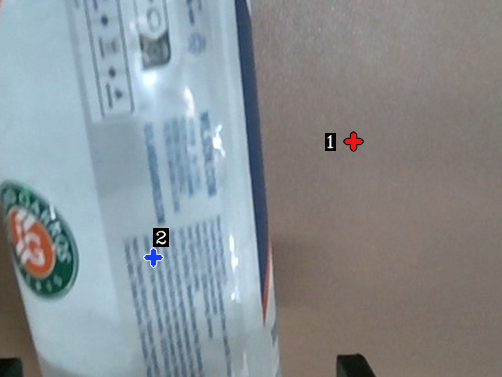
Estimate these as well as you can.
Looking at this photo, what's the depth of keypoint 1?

19.0 cm

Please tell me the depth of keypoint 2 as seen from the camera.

11.5 cm

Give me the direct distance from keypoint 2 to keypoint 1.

9.9 cm

